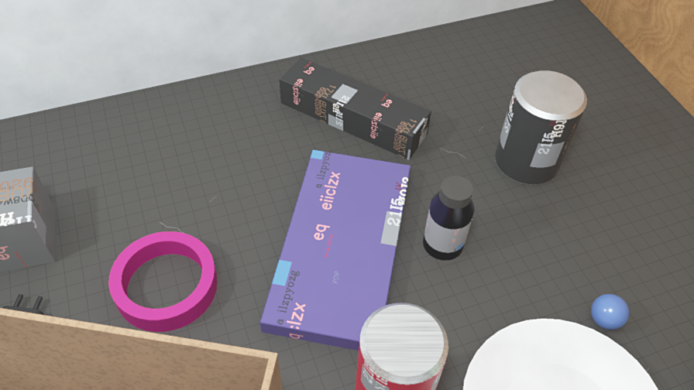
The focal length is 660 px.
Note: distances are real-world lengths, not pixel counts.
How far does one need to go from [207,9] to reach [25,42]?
201mm

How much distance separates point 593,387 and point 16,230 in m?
0.548

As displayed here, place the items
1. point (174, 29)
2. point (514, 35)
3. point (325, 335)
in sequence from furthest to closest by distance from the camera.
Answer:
point (514, 35), point (174, 29), point (325, 335)

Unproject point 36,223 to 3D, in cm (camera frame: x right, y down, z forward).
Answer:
(-29.4, 2.7, 62.8)

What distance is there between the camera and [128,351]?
0.399m

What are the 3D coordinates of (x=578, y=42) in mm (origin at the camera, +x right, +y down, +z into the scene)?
(318, -209, 908)

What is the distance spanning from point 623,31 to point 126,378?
779mm

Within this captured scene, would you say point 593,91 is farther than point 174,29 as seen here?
Yes

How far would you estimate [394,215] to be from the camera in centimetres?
68.9

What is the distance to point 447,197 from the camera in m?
0.615

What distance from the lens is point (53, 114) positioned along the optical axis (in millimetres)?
796

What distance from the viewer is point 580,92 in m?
0.683

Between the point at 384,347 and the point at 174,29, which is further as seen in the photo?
the point at 174,29

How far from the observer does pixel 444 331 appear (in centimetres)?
49.8

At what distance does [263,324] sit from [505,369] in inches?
8.80

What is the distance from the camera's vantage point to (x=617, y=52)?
2.946 feet

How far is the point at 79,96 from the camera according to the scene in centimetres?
80.3

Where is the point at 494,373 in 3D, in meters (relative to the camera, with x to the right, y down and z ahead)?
(0.132, 0.160, 0.593)

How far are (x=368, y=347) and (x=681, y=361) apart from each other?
327 mm

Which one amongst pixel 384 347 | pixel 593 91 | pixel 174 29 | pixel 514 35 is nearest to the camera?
pixel 384 347

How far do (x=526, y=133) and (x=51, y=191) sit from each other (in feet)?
1.685

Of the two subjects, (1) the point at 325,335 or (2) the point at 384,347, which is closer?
(2) the point at 384,347

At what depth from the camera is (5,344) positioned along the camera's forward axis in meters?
0.422
